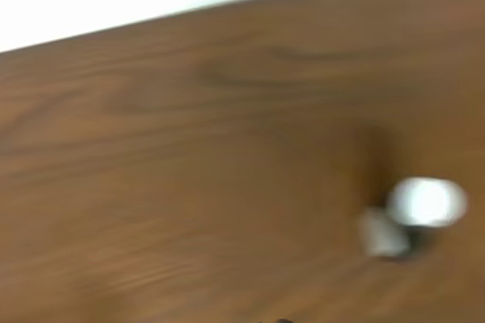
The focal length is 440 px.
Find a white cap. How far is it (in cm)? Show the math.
Position in the image: (427, 204)
Opposite edges: (425, 225), (429, 178)
Apparent span = √((429 - 425)² + (225 - 178)²) = 47 px
True span ≈ 3.2 cm
Depth = focal length × true span / apparent span = 440 × 3.2 / 47 = 30.0 cm
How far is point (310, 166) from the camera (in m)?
0.416
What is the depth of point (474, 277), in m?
0.385
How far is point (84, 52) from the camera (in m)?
0.451
